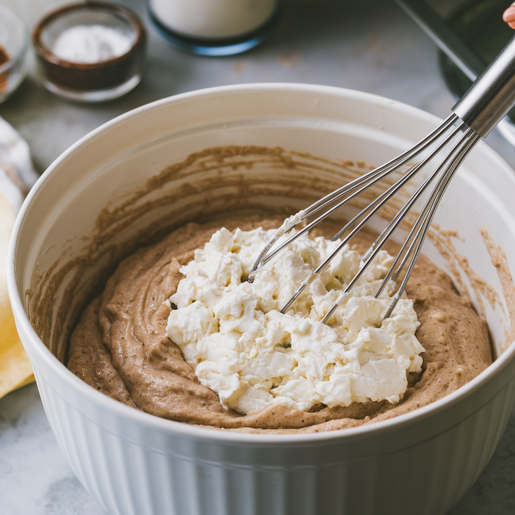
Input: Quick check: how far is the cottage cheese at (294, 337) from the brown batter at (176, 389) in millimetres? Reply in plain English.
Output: The distance from the cottage cheese at (294, 337) to the brown batter at (176, 389) is 59 millimetres.
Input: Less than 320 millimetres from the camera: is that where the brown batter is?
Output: No
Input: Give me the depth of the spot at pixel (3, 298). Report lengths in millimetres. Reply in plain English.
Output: In this image, the depth of the spot at pixel (3, 298) is roughly 466 millimetres.
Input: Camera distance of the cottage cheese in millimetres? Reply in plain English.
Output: The estimated depth of the cottage cheese from the camera is 403 millimetres.
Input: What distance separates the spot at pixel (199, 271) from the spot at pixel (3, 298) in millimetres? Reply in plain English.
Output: From the spot at pixel (199, 271) to the spot at pixel (3, 298) it is 109 millimetres.
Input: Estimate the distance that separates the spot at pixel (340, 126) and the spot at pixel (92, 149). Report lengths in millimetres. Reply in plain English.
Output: The straight-line distance between the spot at pixel (340, 126) and the spot at pixel (92, 149) is 132 millimetres.
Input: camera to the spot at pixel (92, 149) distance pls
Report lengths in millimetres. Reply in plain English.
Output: In this image, the depth of the spot at pixel (92, 149) is roughly 439 millimetres.
